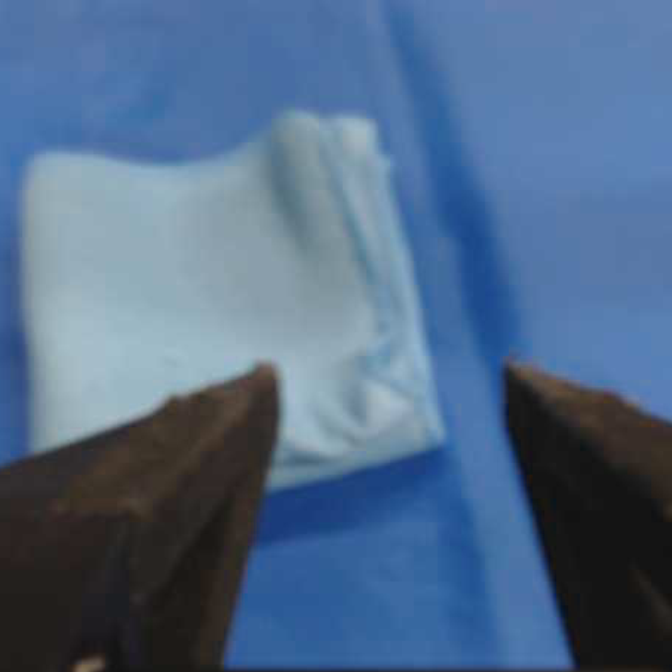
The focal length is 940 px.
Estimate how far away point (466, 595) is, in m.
0.305
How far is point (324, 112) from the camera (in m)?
0.406
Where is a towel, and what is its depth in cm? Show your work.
Pixel: (218, 295)
Edges: (27, 343), (414, 279)
Size in the image = √((414 − 27)² + (343 − 279)²) = 392 px
Actual size ≈ 14.0 cm
Depth = focal length × actual size / size in the image = 940 × 14.0 / 392 = 33.6 cm
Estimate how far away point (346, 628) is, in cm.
30.4
